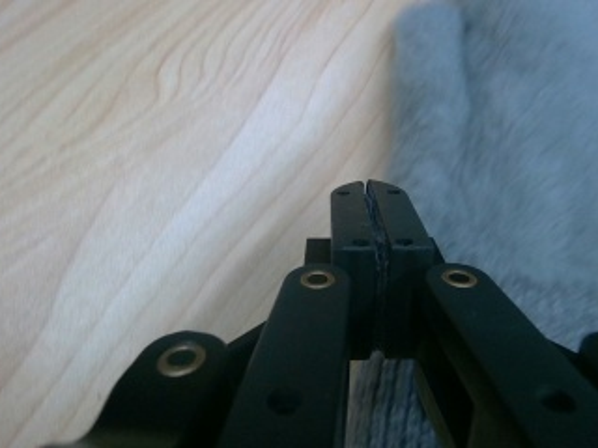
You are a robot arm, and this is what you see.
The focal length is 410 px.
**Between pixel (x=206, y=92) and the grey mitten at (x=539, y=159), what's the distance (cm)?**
12.0 cm

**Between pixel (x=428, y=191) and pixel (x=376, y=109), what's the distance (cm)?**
4.1 cm

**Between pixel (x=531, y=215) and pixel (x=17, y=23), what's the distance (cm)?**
19.6 cm

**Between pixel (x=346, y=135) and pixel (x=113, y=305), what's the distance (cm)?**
9.4 cm

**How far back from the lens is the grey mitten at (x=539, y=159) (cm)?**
13.2 cm

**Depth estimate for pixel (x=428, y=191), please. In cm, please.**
12.8 cm

